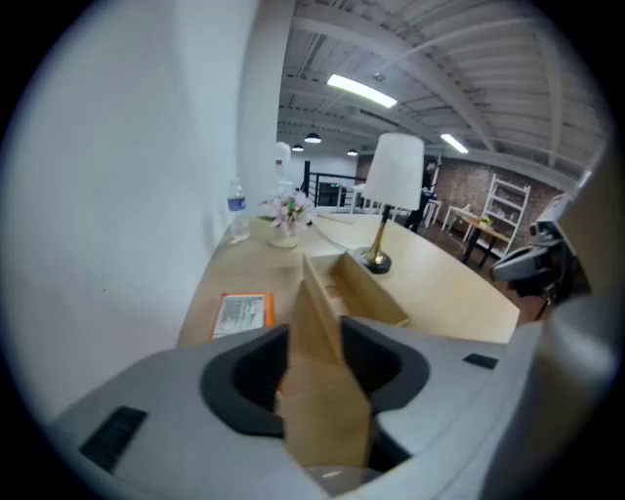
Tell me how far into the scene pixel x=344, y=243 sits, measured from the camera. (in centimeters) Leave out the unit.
57.7
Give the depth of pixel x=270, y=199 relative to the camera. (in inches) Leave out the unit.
16.7
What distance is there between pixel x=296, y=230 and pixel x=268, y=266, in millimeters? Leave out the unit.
136
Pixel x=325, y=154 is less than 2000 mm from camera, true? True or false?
false
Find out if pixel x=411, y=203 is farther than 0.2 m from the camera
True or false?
true
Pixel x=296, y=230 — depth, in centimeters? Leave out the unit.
45.0
